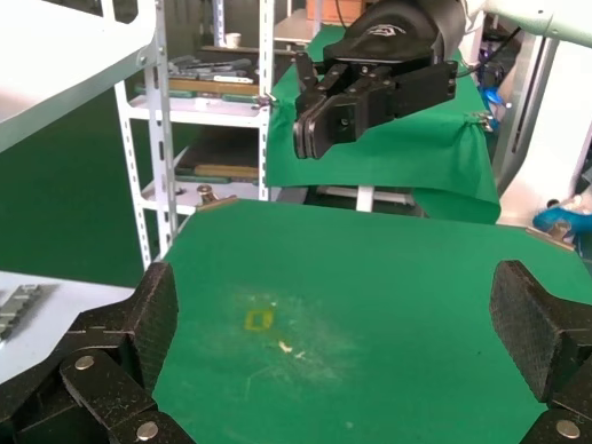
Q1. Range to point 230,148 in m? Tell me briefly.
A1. 2.04 m.

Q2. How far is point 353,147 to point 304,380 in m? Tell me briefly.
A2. Roughly 0.96 m in a straight line.

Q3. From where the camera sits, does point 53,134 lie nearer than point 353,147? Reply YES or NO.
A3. NO.

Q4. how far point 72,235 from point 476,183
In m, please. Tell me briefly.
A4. It comes to 1.69 m.

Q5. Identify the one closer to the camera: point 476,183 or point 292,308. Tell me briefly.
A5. Point 292,308 is closest.

